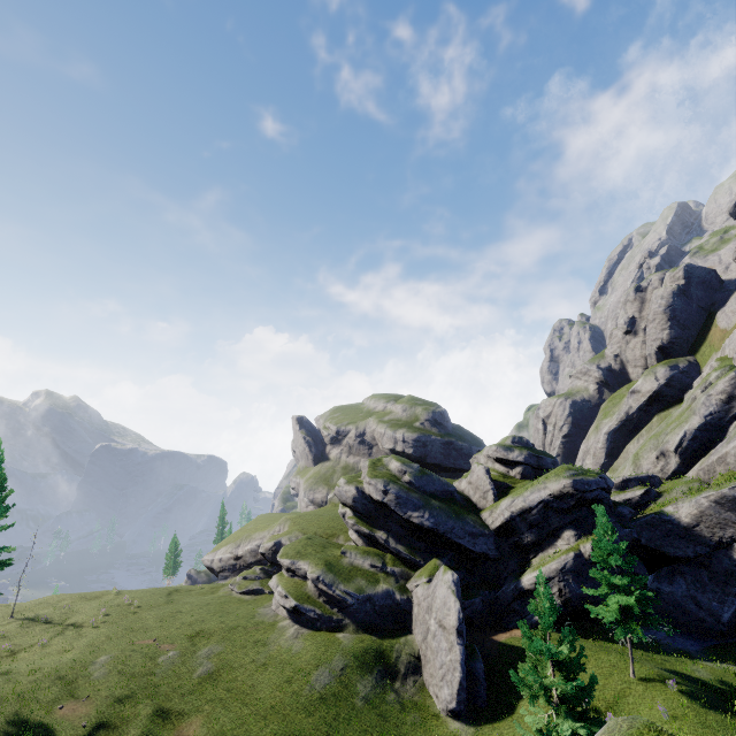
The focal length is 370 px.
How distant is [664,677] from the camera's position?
23.8 metres

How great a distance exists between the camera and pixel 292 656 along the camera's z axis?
30.0 meters

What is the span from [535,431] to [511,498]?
45460 mm

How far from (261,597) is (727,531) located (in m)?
45.2

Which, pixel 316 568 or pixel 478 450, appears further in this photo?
pixel 478 450

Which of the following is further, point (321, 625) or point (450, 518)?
point (450, 518)

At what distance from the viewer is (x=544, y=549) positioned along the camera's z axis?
33.9m

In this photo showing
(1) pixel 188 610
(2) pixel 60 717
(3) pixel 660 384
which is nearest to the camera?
(2) pixel 60 717

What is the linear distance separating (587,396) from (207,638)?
238 feet

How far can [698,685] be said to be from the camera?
23.5m

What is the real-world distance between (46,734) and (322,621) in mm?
18825

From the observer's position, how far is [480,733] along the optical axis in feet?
78.9

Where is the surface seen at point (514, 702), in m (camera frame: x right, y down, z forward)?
(10.08, 22.96, 25.30)

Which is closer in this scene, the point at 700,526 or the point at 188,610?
the point at 700,526

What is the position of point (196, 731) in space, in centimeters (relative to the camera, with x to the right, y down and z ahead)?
(-1096, 2321, 2347)

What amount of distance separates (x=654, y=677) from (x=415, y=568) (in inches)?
776

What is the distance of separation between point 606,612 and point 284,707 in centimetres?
2277

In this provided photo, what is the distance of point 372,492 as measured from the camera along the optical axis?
40.2 meters

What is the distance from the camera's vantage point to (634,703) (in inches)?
893

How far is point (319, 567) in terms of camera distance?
3697 centimetres

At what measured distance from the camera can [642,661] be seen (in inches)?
1022

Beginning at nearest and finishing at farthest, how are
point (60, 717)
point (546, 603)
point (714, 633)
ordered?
point (546, 603), point (60, 717), point (714, 633)

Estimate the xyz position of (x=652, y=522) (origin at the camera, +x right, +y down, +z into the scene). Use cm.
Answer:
(2577, 1400, 3331)
